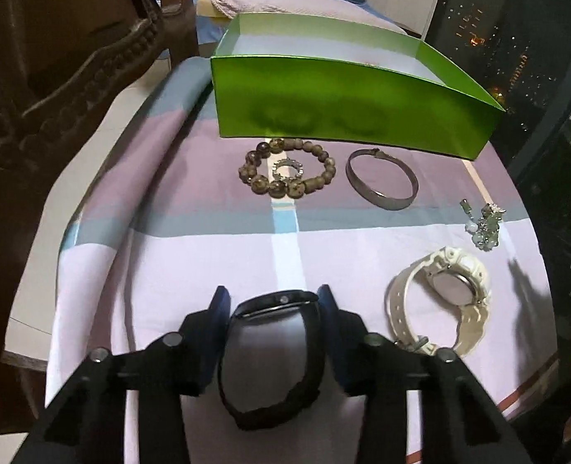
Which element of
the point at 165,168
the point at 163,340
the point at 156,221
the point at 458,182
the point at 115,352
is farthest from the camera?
the point at 458,182

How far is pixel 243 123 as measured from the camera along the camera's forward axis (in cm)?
18.3

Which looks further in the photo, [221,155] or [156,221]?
[221,155]

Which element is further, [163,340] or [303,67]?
[303,67]

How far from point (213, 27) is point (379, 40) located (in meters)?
0.29

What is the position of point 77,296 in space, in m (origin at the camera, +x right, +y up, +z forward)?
(-0.091, -0.029, 0.081)

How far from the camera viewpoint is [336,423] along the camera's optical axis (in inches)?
3.82

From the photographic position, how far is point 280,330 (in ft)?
0.40

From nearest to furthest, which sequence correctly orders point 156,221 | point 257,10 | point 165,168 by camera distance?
point 156,221 → point 165,168 → point 257,10

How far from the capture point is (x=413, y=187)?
183 mm

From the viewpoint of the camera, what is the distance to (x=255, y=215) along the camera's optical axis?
156mm

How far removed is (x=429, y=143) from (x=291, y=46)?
0.23 m

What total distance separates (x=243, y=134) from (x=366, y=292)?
5.87 inches

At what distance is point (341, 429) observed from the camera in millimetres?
95

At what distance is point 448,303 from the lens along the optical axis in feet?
0.44

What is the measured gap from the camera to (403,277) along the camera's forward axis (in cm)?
12.4

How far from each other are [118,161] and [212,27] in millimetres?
386

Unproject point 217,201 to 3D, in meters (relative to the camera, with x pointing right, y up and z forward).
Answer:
(-0.043, 0.020, 0.158)

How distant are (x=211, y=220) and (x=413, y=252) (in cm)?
13.1

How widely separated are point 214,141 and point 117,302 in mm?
140

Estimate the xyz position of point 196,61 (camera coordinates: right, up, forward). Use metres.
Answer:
(-0.100, 0.196, 0.230)

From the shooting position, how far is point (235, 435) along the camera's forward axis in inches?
3.55

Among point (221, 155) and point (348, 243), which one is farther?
point (221, 155)
